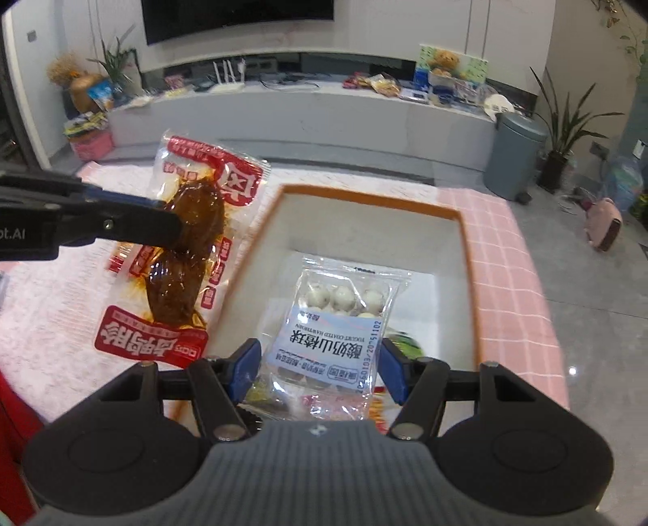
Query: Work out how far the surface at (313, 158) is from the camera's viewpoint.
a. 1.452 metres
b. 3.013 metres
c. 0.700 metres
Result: a.
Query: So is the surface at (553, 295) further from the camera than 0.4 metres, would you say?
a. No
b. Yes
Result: b.
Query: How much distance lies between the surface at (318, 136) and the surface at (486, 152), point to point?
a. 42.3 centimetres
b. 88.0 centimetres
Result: b.
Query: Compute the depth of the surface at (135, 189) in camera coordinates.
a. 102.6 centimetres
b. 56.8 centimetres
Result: b.
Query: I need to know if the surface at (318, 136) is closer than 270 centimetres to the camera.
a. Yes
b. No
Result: a.
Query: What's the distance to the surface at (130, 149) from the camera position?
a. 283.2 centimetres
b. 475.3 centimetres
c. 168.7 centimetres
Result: c.
